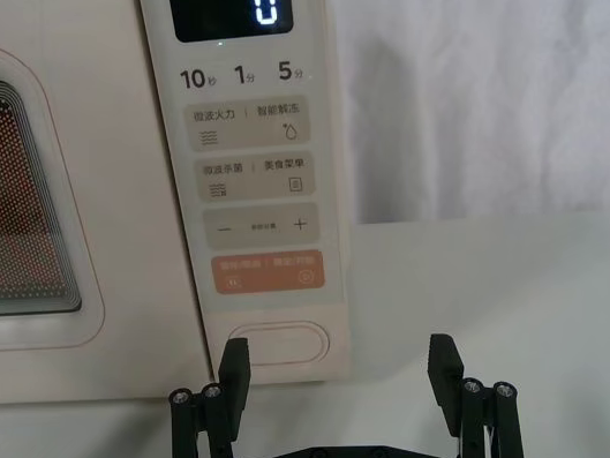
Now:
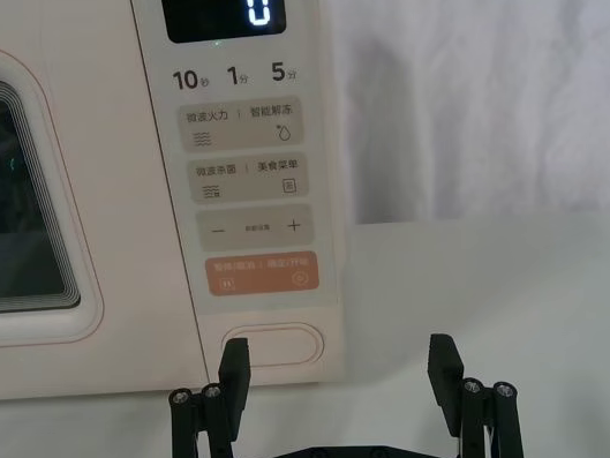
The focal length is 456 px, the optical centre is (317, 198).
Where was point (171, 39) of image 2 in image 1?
[178, 38]
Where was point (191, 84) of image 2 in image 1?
[199, 83]
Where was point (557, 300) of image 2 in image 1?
[561, 300]
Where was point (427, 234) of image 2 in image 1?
[431, 234]
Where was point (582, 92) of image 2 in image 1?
[586, 92]
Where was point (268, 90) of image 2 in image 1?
[274, 89]
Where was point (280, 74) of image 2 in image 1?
[287, 73]
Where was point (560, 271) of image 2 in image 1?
[565, 271]
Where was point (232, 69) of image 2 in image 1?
[239, 68]
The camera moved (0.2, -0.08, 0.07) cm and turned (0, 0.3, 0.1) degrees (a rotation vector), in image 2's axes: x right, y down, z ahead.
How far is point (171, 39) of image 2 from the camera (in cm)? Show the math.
Same point in image 1: (178, 38)
Lens distortion: small
Without the rotation = (178, 38) rotated by (0, -0.3, -0.1) degrees = (175, 38)
Parallax in x = 175 - 171 = 4 px, too small to triangulate
Depth by eye ~ 20.1 cm
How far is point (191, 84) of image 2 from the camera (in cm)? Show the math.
Same point in image 1: (199, 83)
Lens distortion: small
Without the rotation = (199, 83) rotated by (0, -0.3, -0.1) degrees = (196, 83)
Parallax in x = 196 - 191 = 5 px, too small to triangulate
Depth by eye ~ 20.7 cm
